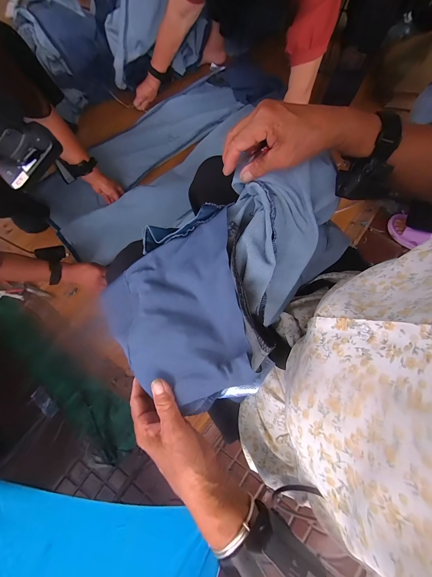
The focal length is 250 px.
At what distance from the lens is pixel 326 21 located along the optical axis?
0.517 meters

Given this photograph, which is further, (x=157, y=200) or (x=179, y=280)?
(x=157, y=200)

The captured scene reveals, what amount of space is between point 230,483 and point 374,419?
0.569ft

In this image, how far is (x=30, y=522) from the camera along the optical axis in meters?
0.219

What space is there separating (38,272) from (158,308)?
21.68 inches

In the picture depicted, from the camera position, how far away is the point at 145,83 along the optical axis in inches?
34.27

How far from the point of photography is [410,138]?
10.09 inches

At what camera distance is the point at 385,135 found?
0.828 feet

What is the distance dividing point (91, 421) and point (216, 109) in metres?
1.144

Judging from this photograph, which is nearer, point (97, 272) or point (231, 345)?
point (231, 345)

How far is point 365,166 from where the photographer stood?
10.28 inches

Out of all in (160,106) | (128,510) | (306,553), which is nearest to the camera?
(306,553)

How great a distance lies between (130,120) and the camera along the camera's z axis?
1025 mm

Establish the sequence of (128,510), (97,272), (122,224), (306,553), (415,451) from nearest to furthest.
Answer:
1. (415,451)
2. (306,553)
3. (128,510)
4. (97,272)
5. (122,224)

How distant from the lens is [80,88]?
2.852 ft

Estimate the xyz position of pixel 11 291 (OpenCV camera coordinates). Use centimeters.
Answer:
(-63.5, 0.5, 80.0)

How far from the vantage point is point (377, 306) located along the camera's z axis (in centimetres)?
22.0

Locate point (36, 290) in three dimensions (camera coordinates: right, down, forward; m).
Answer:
(-0.562, 0.004, 0.804)

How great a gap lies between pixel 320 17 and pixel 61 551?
3.145ft

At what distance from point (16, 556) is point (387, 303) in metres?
0.370

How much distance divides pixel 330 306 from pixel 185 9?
3.172ft

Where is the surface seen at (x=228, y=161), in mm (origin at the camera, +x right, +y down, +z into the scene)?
(15, -153, 286)
